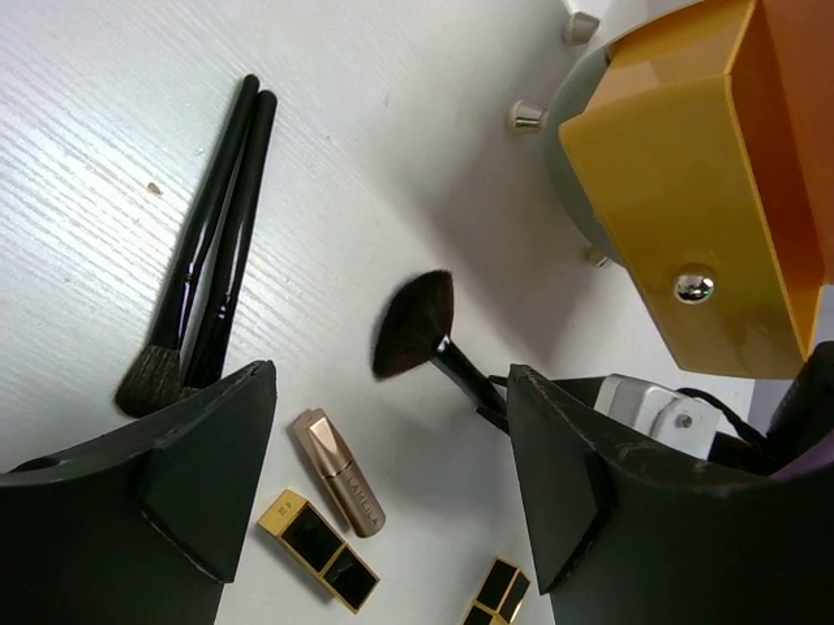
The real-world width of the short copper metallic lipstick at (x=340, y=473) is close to 21 millimetres.
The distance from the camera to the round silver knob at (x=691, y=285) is 287 millimetres.
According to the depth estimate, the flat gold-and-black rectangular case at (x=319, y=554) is 263 millimetres from the camera.
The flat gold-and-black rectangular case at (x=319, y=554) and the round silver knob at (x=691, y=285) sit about 250 millimetres from each other.
